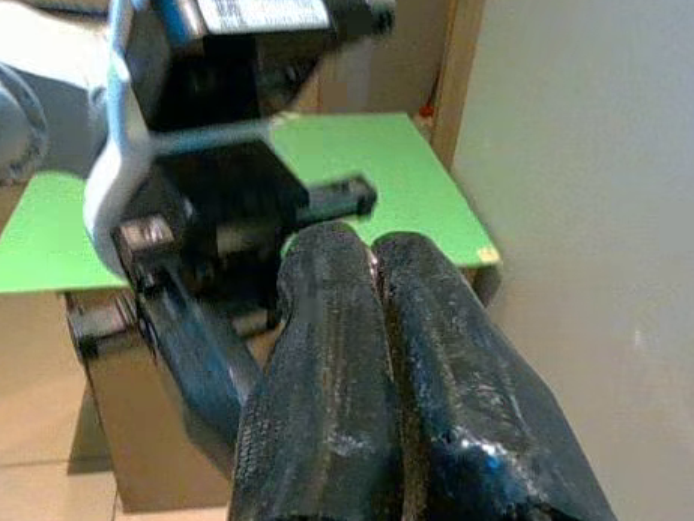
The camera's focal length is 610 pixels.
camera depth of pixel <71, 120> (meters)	0.213
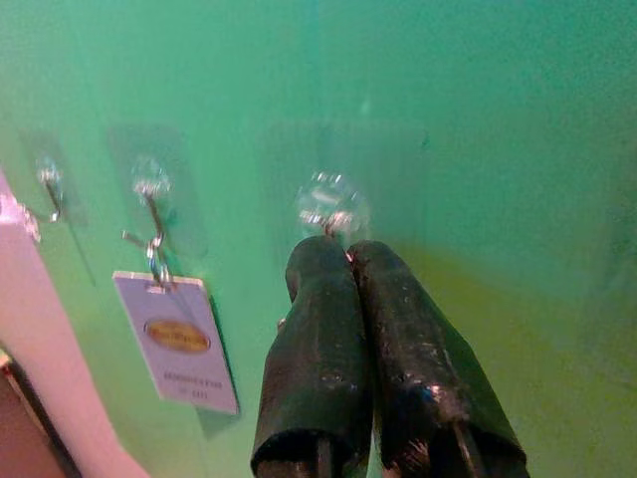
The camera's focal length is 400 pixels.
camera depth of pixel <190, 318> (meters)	0.186
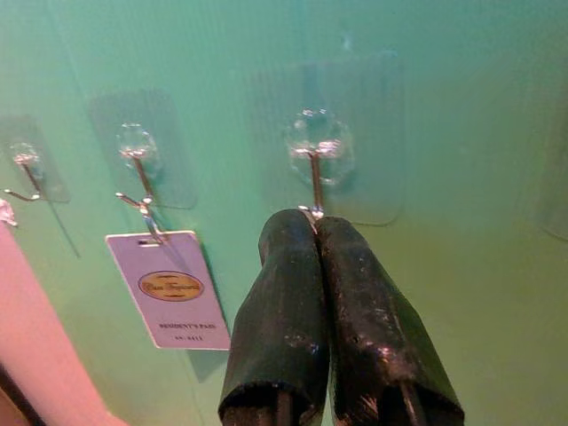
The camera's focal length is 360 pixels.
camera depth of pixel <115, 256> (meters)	0.190
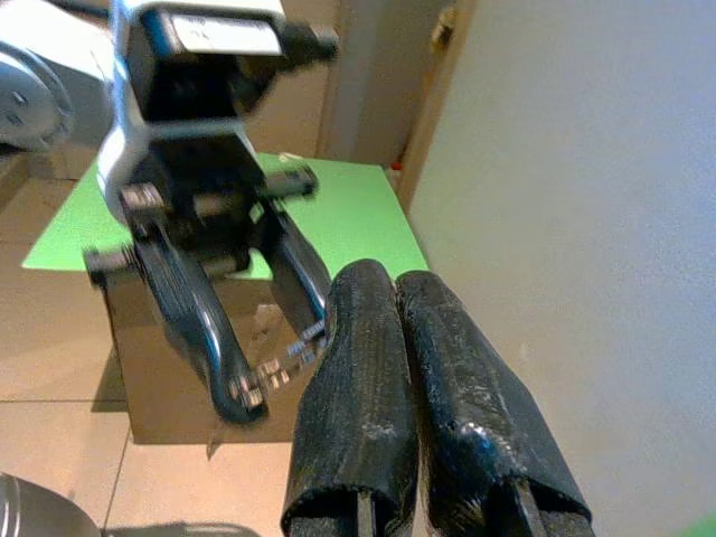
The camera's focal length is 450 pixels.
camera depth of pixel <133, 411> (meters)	0.839
